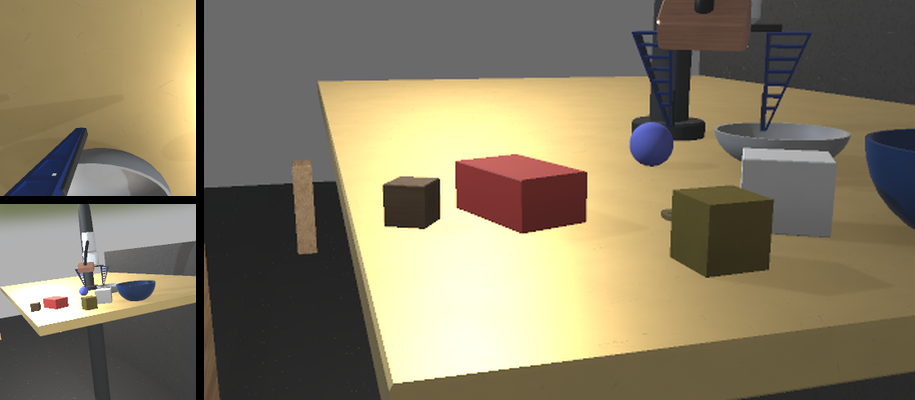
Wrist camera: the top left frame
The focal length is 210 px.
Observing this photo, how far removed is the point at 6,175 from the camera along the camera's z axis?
27.6cm

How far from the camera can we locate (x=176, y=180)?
23.1 centimetres

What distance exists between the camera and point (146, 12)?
117mm

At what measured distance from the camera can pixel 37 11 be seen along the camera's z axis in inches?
5.35

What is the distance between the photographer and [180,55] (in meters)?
0.13
